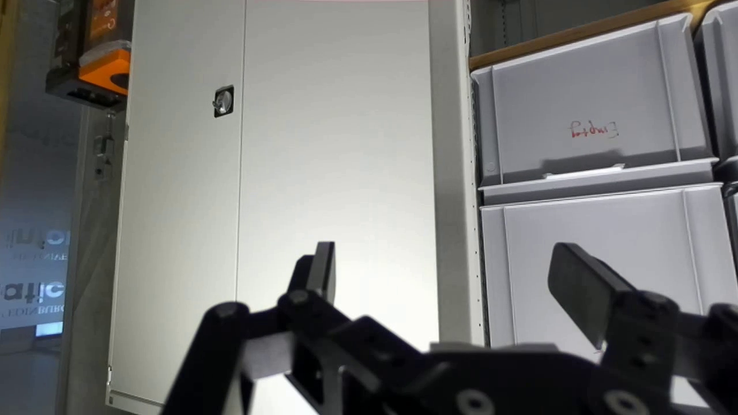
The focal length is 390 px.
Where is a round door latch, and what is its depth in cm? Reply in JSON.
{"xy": [223, 94], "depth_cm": 126.2}
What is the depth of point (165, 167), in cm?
137.5
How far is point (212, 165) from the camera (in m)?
1.251
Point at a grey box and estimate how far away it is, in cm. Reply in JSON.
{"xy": [588, 105], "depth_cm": 75.9}
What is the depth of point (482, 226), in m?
0.831
